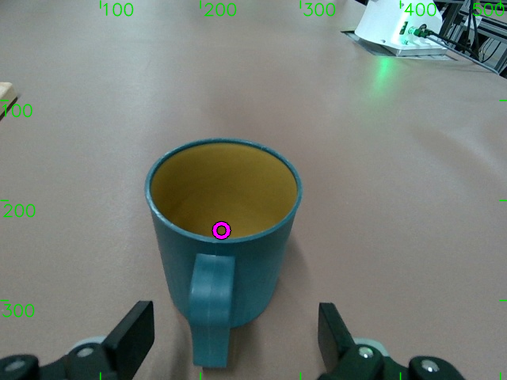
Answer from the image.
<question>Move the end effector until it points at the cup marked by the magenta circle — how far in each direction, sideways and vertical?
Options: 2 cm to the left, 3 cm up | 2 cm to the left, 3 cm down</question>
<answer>2 cm to the left, 3 cm up</answer>
